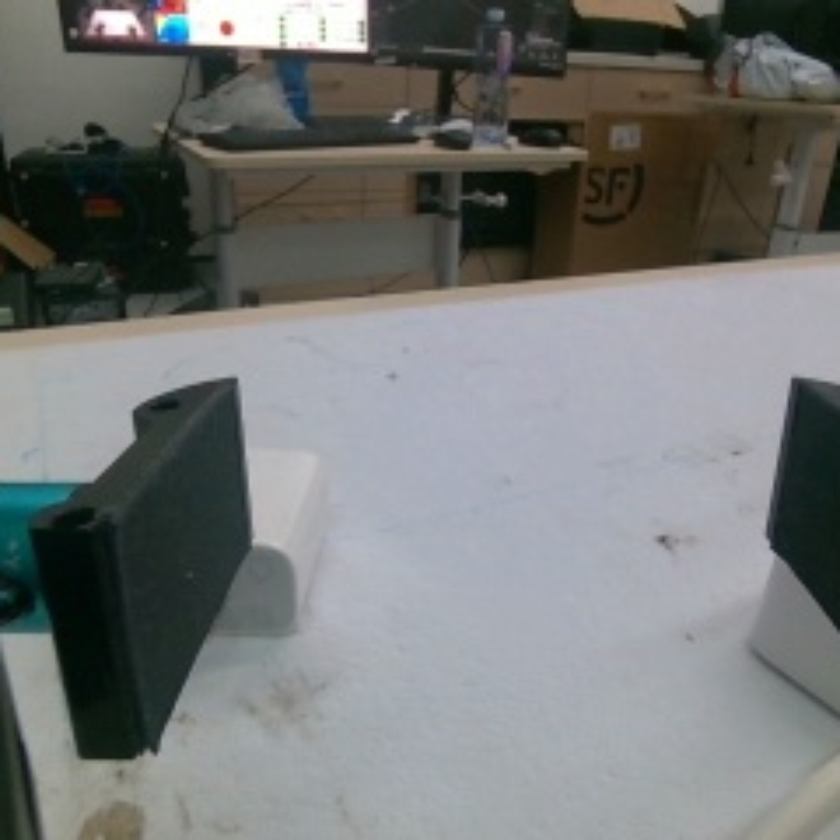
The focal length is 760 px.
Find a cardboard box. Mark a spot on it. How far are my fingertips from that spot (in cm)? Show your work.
Where the fingertips would meet: pixel (512, 433), depth ≈ 11.2 cm
Cardboard box: pixel (617, 204), depth ≈ 265.2 cm
Forward = object depth - fingertip depth = 265.2 - 11.2 = 254.0 cm
Right of the fingertips ≈ 59.3 cm
Down from the fingertips ≈ -75.4 cm
Straight-line distance = √(forward² + right² + down²) = √(254.0² + 59.3² + (-75.4)²) = 271.5 cm
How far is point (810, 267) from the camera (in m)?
0.584
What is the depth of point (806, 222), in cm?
231.6
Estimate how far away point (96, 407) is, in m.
0.304
